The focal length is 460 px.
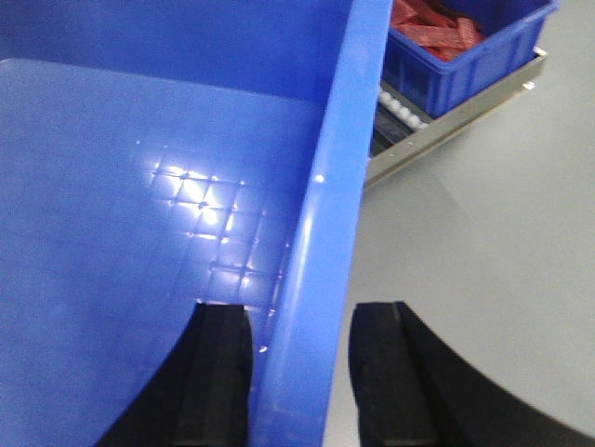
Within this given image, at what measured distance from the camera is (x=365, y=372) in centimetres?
9.4

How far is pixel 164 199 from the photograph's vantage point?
0.31 m

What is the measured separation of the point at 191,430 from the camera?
0.244 ft

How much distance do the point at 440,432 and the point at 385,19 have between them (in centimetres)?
18.5

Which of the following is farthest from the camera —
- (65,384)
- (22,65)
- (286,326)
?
(22,65)

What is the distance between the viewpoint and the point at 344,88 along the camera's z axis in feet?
0.54

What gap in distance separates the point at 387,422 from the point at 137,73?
0.35 meters

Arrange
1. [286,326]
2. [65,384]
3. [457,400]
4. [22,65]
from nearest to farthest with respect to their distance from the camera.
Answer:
[457,400] < [286,326] < [65,384] < [22,65]

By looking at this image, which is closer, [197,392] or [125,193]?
[197,392]

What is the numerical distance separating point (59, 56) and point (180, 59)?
0.12 metres

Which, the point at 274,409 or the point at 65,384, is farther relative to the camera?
the point at 65,384

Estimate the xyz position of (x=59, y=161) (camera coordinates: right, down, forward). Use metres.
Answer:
(-0.176, -0.035, 0.342)

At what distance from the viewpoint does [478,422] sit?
69mm

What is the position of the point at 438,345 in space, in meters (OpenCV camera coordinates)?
(0.029, 0.028, 0.094)

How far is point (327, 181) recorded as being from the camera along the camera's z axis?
0.436 ft

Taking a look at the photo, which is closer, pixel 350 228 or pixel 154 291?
pixel 350 228

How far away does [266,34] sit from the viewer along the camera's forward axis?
1.051 ft

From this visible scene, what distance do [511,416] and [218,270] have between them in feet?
0.81

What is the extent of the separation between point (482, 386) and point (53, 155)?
349mm

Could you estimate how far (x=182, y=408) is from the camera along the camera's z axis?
3.10 inches

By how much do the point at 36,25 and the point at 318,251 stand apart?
37.2 cm

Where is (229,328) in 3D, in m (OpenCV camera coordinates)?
(-0.015, 0.027, 0.102)

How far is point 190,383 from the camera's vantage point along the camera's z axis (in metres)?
0.09
